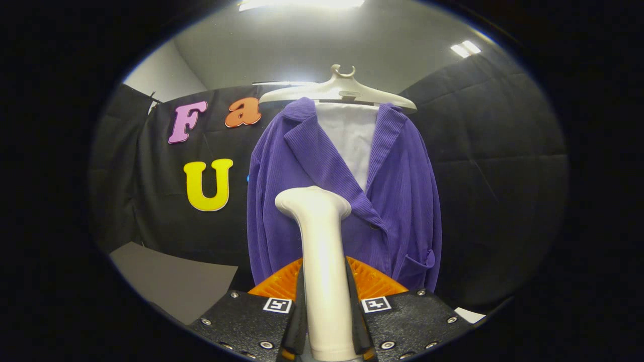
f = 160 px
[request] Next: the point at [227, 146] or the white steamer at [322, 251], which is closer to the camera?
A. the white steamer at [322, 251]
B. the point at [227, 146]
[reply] A
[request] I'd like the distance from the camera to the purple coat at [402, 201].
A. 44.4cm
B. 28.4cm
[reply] B
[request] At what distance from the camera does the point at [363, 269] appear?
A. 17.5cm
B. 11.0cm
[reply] B
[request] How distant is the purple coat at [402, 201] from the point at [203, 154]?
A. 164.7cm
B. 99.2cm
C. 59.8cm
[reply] B
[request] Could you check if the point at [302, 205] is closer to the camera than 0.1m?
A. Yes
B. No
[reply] B
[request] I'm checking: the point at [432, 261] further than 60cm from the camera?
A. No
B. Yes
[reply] A
